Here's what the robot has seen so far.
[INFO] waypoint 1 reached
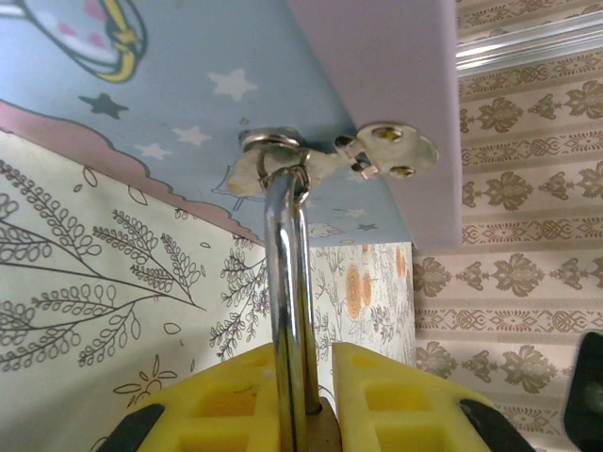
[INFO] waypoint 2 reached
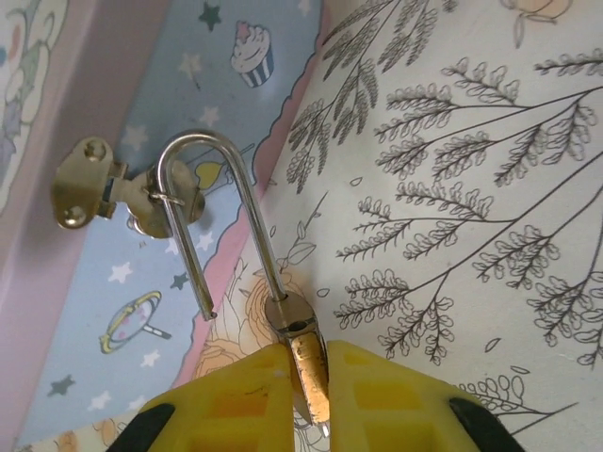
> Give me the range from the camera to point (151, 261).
10.9 cm.
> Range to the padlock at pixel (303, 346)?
It's roughly 9.1 cm from the lens.
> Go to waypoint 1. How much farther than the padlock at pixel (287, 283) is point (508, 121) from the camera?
The gap is 58.2 cm.
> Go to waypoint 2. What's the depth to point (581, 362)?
The depth is 8.3 cm.
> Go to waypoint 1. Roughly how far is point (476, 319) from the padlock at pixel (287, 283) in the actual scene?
Looks like 61.9 cm.
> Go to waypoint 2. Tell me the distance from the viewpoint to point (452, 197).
Looks like 10.3 cm.
